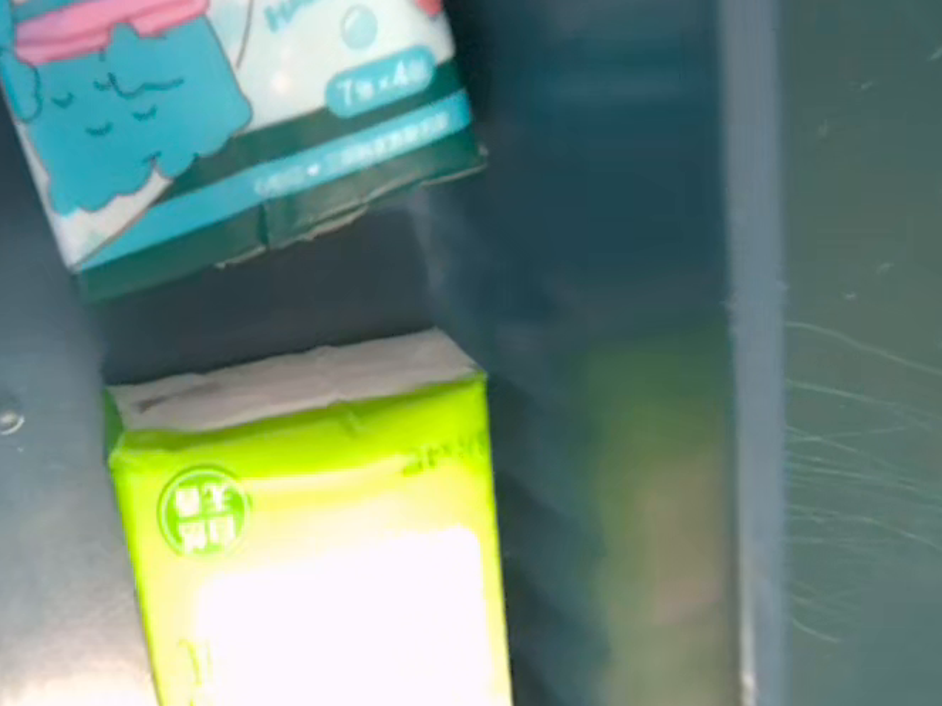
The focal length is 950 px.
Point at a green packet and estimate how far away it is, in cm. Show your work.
Location: (299, 472)
Opposite edges: (153, 669), (502, 604)
Span in the image = √((502 − 153)² + (669 − 604)²) = 355 px
Actual span ≈ 5.0 cm
Depth = focal length × actual span ÷ span in the image = 950 × 5.0 ÷ 355 = 13.4 cm
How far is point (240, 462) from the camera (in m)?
0.126
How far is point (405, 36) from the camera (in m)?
0.111
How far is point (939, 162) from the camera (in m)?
0.169
